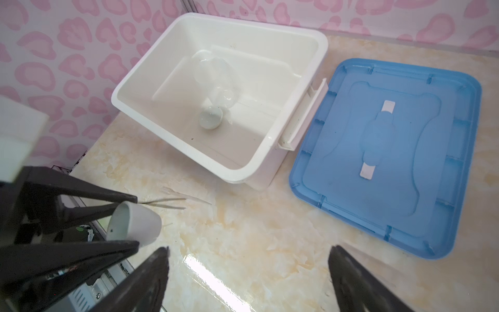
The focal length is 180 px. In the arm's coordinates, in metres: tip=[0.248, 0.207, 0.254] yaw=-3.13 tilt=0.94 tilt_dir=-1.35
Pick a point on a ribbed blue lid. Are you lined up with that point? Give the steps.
Ribbed blue lid: pixel (391, 161)
Where the gripper would land, going straight down: (284, 247)
Error right in the image: about 0.201 m
Error up in the image: about 0.128 m
Image right, in the arm's axes = (cos(yaw), sin(yaw)) = (cos(-3.13), sin(-3.13)) = (-1.000, -0.012)
Image up, in the arm's axes = (-sin(yaw), cos(yaw)) = (0.012, -1.000)
Move = error right * image right + error up * image up = 0.201 * (-1.000, -0.012) + 0.128 * (0.012, -1.000) = (-0.199, -0.130) m
Target = tip + move = (0.248, 0.207) + (-0.199, -0.130) = (0.049, 0.077) m
Distance to move = sqrt((-0.199)^2 + (-0.130)^2) = 0.238 m
Lined up (within 0.02 m)? 0.238 >= 0.02, so no
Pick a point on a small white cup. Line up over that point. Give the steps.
Small white cup: pixel (137, 224)
Where the gripper would land, going straight down: (284, 247)
Error right in the image: about -0.117 m
Error up in the image: about 0.021 m
Image right, in the arm's axes = (cos(yaw), sin(yaw)) = (cos(-3.13), sin(-3.13)) = (-1.000, -0.012)
Image up, in the arm's axes = (-sin(yaw), cos(yaw)) = (0.012, -1.000)
Move = error right * image right + error up * image up = -0.117 * (-1.000, -0.012) + 0.021 * (0.012, -1.000) = (0.117, -0.020) m
Target = tip + move = (0.248, 0.207) + (0.117, -0.020) = (0.365, 0.187) m
Distance to move = sqrt(0.117^2 + (-0.020)^2) = 0.119 m
Already lined up (within 0.02 m)? 0.119 >= 0.02, so no
